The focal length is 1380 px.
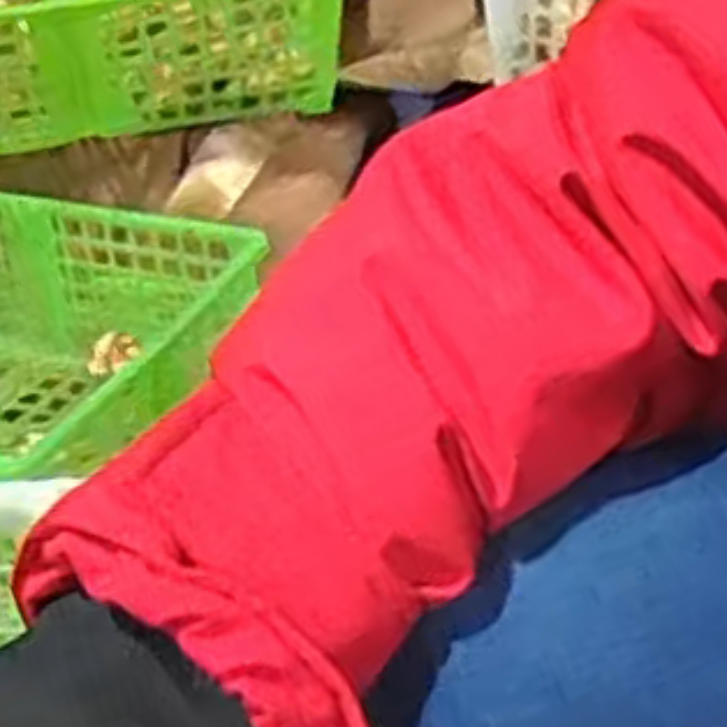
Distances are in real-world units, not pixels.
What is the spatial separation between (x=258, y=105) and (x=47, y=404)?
0.716 feet

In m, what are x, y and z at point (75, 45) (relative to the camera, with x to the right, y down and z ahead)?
(-0.163, -0.180, 0.774)

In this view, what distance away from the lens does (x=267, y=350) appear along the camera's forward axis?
35.6 cm

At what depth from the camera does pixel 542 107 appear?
1.217 feet

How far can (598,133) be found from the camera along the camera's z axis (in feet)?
1.166

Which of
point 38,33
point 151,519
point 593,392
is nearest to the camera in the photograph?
point 151,519

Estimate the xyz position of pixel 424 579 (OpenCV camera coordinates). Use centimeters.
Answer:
(1.5, 5.4, 34.8)

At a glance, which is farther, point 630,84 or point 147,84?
point 147,84

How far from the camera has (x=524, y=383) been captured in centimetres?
34.5

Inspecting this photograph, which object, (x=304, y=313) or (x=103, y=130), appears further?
(x=103, y=130)

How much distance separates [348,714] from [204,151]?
0.578 meters

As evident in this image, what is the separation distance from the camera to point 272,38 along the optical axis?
2.659 ft

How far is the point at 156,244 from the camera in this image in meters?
0.750

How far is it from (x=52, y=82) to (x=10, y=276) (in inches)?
4.78

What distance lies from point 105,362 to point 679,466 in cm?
44.5

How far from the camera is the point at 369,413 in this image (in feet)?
1.123

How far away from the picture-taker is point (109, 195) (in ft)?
2.850

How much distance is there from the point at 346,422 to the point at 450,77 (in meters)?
0.742

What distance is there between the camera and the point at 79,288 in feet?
2.606

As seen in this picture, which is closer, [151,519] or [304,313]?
[151,519]

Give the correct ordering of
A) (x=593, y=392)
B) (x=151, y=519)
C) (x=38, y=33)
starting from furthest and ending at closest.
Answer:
(x=38, y=33), (x=593, y=392), (x=151, y=519)

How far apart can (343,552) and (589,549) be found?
0.073m

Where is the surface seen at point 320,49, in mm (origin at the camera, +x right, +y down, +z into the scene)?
(-25, -186, 812)
